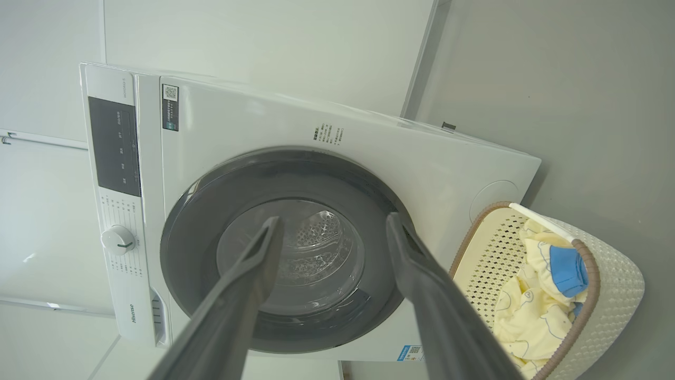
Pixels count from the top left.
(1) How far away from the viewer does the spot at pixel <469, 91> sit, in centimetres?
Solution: Approx. 82.4 centimetres
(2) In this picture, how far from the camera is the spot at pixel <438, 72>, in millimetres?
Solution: Approx. 1025 millimetres
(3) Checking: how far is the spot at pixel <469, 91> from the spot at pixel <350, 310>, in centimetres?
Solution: Approx. 73.4 centimetres
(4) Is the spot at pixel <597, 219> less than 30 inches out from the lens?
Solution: Yes
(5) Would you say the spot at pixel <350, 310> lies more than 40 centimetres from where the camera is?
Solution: Yes
